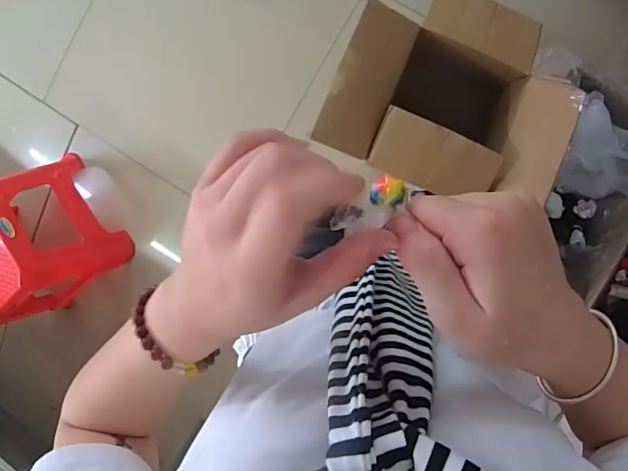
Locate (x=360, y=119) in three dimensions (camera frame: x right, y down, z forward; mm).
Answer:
(95, -235, 967)

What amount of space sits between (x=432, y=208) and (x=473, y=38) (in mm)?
872

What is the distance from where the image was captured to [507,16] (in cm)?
91.9

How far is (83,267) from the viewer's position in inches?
47.37

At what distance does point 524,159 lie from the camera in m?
0.928

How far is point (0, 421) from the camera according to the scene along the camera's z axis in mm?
1507

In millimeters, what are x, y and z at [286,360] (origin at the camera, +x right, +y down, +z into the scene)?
(-19, 85, 322)

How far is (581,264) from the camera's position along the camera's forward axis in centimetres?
114.6

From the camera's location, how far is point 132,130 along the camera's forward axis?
142.0cm

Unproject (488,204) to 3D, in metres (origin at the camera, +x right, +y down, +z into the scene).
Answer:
(0.075, -0.012, 0.199)

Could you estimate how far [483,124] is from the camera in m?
1.099

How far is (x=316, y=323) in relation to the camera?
0.341 m

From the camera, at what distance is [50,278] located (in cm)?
111.9
